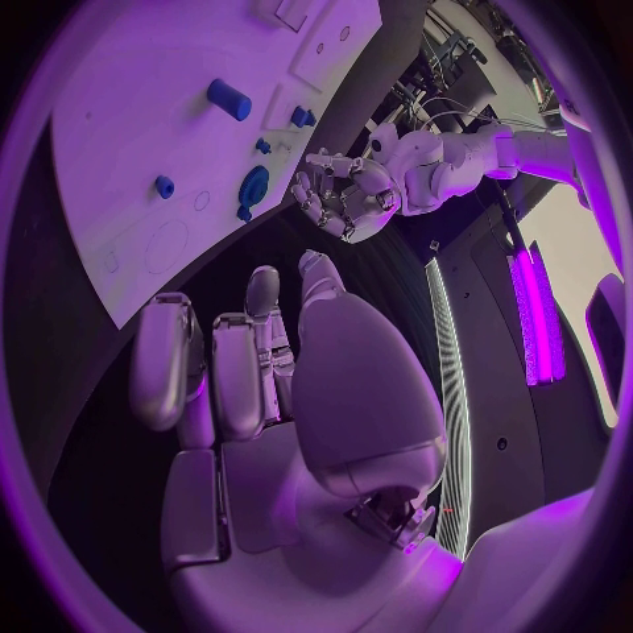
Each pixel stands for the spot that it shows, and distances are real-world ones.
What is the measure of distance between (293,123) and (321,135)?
163 millimetres

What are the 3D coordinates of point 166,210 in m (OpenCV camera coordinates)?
(-0.146, -0.085, 0.132)

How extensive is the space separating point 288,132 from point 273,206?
7.17 inches

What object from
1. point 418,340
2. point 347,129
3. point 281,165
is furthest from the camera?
point 418,340

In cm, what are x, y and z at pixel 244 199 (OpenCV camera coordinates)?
(-10.3, -14.3, 24.1)

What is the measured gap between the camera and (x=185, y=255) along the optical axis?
0.679 ft

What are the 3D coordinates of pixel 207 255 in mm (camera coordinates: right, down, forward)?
(-177, -82, 267)

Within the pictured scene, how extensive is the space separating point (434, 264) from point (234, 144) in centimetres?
370.7

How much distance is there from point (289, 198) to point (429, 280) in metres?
3.33

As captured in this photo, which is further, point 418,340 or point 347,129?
point 418,340

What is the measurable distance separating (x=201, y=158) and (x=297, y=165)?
0.880ft

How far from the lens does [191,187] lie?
0.15m

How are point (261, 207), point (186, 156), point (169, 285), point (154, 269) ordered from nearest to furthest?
point (186, 156) → point (154, 269) → point (169, 285) → point (261, 207)

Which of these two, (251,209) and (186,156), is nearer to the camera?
(186,156)

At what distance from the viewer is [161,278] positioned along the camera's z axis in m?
0.18

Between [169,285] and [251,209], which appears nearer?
[169,285]

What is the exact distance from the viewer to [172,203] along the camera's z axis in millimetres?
134

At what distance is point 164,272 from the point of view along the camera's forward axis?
0.18 meters

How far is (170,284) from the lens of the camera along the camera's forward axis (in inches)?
8.32

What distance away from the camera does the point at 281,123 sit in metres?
0.19

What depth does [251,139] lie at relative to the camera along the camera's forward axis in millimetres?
173

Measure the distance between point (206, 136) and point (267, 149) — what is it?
9.5cm

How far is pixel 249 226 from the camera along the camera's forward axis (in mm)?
367
